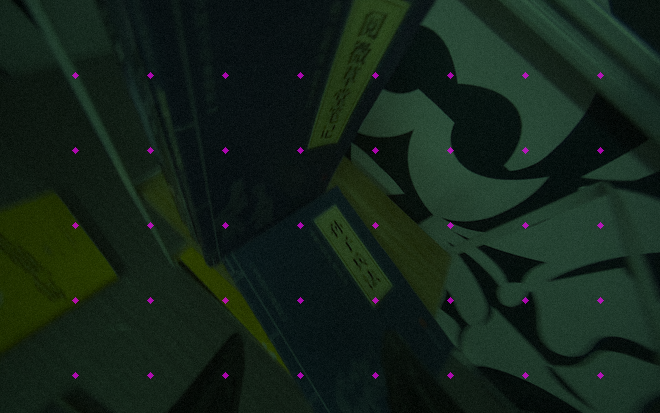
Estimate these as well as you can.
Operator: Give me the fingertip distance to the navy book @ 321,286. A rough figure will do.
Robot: The gap is 11 centimeters.
